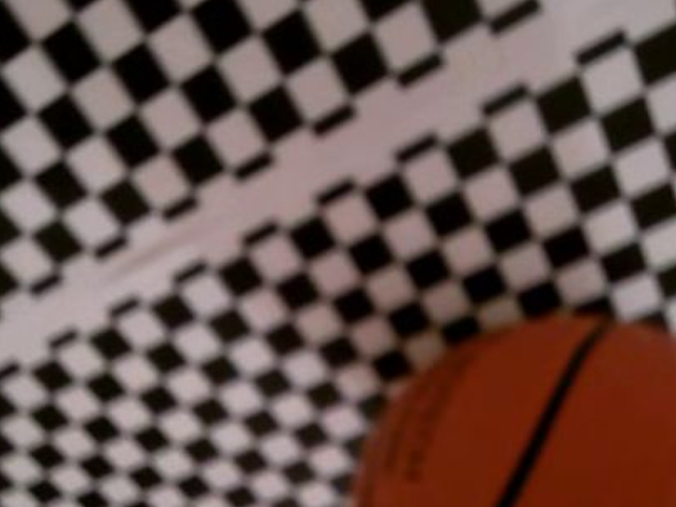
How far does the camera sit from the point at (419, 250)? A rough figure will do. Approx. 9 centimetres
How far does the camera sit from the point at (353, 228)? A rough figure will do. Approx. 9 centimetres
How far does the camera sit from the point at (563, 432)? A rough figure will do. Approx. 6 centimetres
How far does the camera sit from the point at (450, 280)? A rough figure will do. Approx. 9 centimetres
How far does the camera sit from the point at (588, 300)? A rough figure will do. Approx. 9 centimetres
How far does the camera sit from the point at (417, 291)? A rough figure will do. Approx. 9 centimetres
